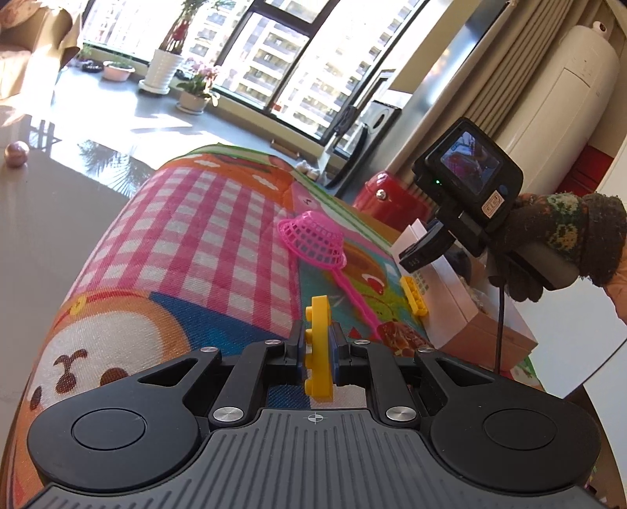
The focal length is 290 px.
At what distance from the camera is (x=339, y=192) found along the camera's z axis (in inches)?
65.99

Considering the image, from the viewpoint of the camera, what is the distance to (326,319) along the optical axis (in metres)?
0.135

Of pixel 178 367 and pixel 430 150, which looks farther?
pixel 430 150

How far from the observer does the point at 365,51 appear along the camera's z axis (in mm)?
2388

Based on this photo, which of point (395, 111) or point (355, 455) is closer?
point (355, 455)

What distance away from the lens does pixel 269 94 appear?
2602 mm

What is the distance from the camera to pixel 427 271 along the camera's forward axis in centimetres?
35.2

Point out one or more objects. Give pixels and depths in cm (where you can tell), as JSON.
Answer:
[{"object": "glossy red stool", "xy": [388, 196], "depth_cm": 96.7}, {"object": "sofa", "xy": [24, 51]}, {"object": "white standing air conditioner", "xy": [557, 90]}, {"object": "pink toy strainer", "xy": [314, 239], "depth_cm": 29.3}, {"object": "pink cardboard box", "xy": [443, 290], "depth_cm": 32.2}]

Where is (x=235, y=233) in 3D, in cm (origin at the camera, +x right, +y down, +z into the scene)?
(-7.0, -2.2, 25.0)

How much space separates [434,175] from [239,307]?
17.9cm

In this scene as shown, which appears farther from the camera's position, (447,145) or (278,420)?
(447,145)

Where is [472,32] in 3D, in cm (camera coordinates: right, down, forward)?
(76.4, -110.1, 94.7)

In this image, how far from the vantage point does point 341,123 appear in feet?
8.273

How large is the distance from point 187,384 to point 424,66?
7.654ft

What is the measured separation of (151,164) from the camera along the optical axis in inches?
52.31

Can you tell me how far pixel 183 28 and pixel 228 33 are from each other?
51.9 centimetres

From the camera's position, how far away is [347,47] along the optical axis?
2361 mm

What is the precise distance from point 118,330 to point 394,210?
3.090 feet
